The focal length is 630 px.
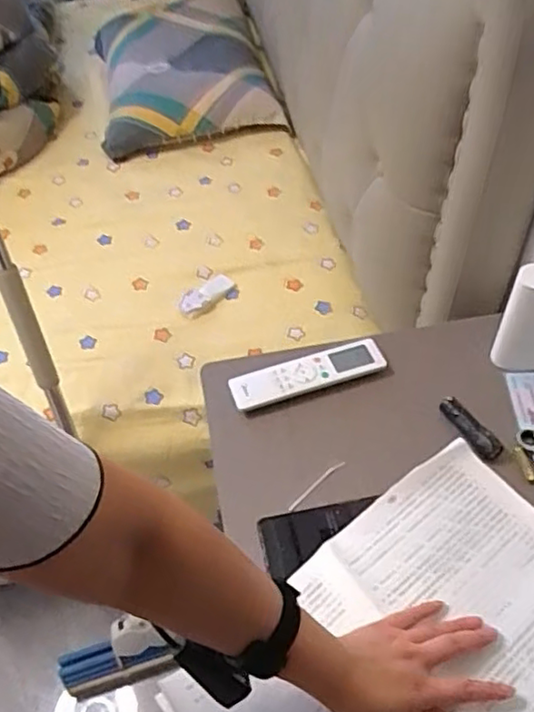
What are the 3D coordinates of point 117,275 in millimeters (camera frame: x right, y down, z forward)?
(-290, -154, 1236)

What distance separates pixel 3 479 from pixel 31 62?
1403 mm

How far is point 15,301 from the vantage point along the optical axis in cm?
88.3

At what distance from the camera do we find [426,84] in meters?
0.838

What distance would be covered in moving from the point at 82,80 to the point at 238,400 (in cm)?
124.0

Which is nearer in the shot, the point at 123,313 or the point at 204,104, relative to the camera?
the point at 123,313

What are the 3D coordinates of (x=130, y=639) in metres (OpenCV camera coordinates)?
(-0.276, 0.572, 1.225)

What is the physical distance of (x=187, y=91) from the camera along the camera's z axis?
4.597 ft

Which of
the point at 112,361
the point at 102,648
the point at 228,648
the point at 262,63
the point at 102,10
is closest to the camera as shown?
the point at 228,648

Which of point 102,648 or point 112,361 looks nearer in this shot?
point 112,361

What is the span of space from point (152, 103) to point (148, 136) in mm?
76

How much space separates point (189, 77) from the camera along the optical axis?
1.412 metres

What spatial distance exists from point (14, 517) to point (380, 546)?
419mm

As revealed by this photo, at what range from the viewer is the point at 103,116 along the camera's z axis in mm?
1529

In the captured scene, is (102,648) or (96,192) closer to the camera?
(102,648)

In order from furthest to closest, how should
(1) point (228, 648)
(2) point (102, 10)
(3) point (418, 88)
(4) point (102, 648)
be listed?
(2) point (102, 10)
(4) point (102, 648)
(3) point (418, 88)
(1) point (228, 648)

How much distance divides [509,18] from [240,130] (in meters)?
0.805

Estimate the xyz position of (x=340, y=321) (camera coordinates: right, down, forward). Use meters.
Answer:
(0.129, -0.059, 1.134)

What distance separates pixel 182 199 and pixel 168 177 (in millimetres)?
78

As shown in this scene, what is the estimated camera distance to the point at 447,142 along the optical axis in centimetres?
81.8

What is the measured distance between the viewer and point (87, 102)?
5.260 feet

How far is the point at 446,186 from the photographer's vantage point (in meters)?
0.852

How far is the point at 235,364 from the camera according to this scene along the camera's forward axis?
802 millimetres
